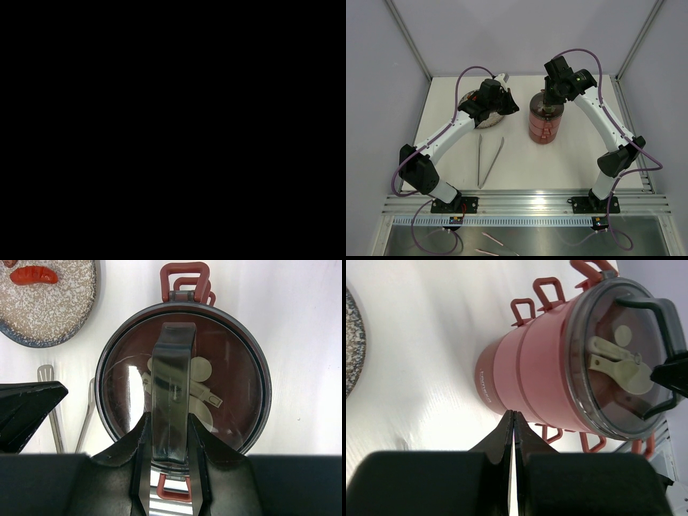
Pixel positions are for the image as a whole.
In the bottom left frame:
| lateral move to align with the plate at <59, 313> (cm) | left by 22.6 |
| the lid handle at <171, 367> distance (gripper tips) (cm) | 4.1 |
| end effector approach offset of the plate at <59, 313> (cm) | 30.6 |
